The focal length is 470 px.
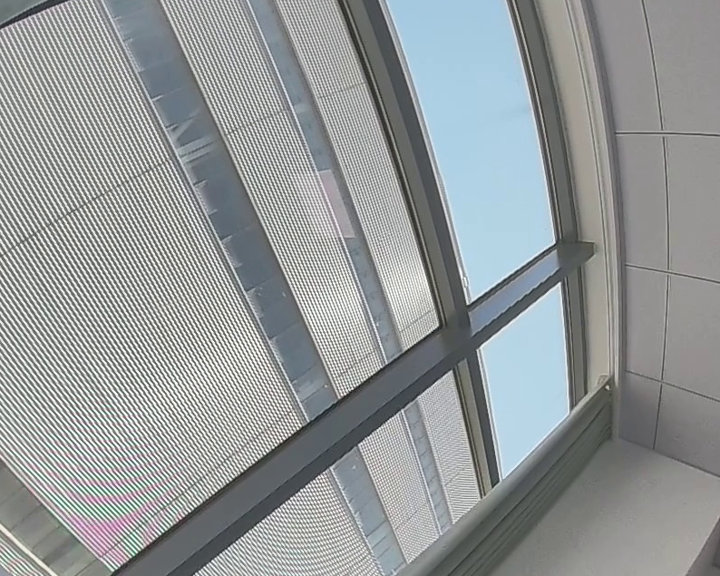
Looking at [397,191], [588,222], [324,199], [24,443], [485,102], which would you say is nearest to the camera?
[24,443]

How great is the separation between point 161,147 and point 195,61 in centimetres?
25.2

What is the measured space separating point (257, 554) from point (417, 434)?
768 millimetres

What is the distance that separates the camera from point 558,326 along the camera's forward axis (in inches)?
94.16

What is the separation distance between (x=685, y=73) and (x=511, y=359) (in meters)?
1.394

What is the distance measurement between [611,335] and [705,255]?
0.679 meters

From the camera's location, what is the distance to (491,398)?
2.077m

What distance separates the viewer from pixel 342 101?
1510 millimetres

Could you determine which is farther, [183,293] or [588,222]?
[588,222]

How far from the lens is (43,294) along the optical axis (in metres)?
0.999

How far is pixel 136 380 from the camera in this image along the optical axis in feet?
3.784

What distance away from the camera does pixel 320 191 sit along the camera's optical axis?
1.486 metres

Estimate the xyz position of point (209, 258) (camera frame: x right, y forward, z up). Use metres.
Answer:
(-0.403, 1.271, 0.093)

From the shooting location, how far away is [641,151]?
74.54 inches

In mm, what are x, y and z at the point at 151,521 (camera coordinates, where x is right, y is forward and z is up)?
(-624, 1186, -655)

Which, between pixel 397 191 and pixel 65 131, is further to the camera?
pixel 397 191

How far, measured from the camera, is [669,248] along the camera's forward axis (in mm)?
1955

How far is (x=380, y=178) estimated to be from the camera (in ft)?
5.370

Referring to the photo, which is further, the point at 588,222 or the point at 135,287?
the point at 588,222

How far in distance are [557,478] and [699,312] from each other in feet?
3.549

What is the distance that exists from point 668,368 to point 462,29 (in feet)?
5.952

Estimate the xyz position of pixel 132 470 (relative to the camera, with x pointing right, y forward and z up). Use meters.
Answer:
(-0.638, 1.149, -0.474)

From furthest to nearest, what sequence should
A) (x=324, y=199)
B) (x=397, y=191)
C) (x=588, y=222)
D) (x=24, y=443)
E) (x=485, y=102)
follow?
(x=588, y=222) > (x=485, y=102) > (x=397, y=191) > (x=324, y=199) > (x=24, y=443)
